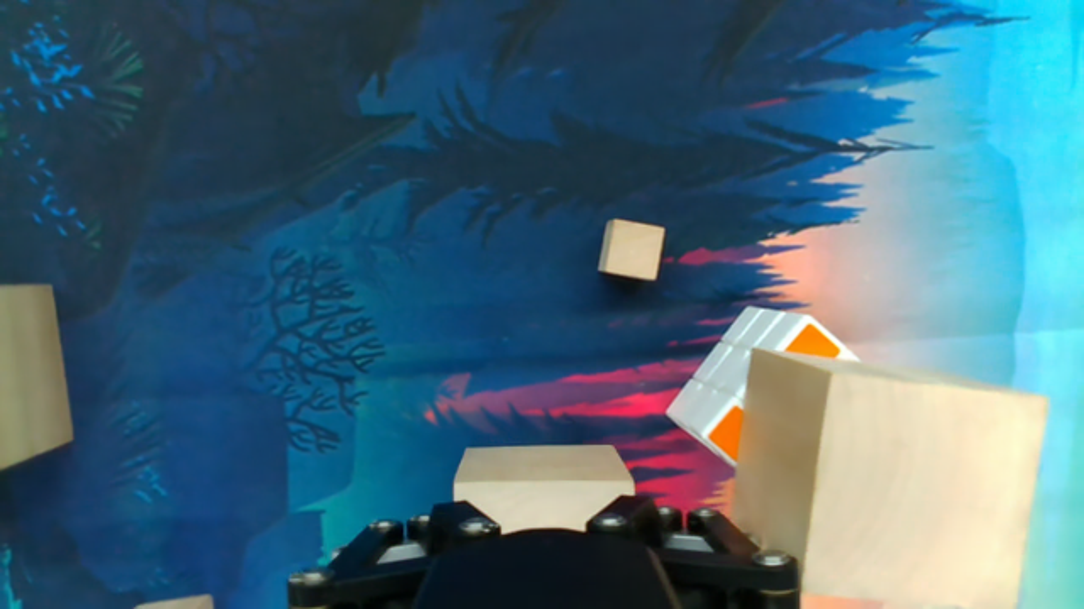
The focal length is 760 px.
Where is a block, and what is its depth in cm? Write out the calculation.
Location: (542, 488)
Opposite edges: (452, 490), (634, 485)
Size in the image = √((634 − 452)² + (490 − 485)²) = 182 px
Actual size ≈ 5.8 cm
Distance = focal length × actual size / size in the image = 760 × 5.8 / 182 = 24.2 cm
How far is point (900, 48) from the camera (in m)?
0.31
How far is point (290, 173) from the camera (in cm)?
29.5
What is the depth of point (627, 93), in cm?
30.2
